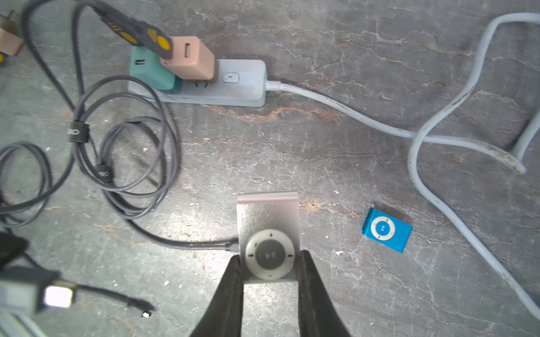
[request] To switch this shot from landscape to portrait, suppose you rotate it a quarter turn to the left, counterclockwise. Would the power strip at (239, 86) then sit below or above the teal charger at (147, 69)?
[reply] above
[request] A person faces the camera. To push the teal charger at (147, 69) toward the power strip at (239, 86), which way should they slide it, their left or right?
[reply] left
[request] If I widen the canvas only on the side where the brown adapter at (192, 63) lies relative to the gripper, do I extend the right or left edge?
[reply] left
